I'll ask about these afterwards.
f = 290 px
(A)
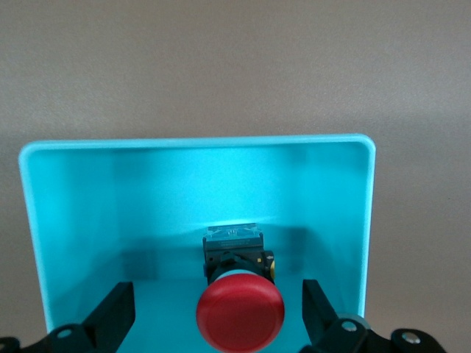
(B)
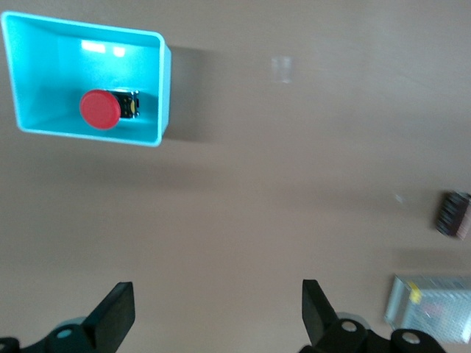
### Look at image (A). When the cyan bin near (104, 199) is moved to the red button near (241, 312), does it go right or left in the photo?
right

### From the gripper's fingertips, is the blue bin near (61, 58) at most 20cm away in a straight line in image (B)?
nope

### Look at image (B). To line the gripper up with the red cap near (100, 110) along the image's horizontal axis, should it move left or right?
left

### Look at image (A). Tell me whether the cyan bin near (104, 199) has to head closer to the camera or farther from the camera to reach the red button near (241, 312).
closer

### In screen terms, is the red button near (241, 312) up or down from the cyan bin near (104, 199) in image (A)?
down

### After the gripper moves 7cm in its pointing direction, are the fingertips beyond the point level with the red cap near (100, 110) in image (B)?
nope

